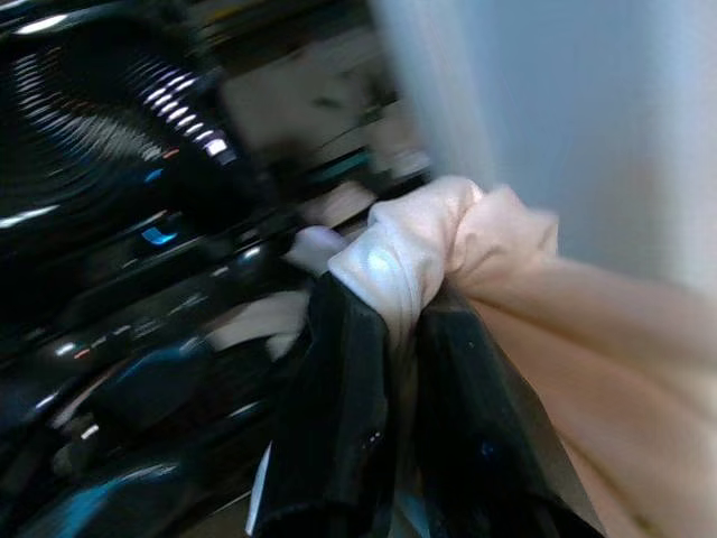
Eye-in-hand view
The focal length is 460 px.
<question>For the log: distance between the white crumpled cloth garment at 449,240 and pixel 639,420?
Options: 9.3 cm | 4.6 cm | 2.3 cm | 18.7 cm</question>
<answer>4.6 cm</answer>
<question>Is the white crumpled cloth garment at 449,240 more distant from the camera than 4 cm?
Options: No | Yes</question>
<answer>Yes</answer>
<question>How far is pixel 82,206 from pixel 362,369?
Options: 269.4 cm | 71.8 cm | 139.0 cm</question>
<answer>71.8 cm</answer>
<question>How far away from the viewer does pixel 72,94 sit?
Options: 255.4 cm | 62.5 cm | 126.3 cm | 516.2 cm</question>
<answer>62.5 cm</answer>
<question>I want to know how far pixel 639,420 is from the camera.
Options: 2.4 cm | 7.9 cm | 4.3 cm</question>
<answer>7.9 cm</answer>
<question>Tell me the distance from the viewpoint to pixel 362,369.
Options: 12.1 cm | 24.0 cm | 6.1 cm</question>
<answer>6.1 cm</answer>
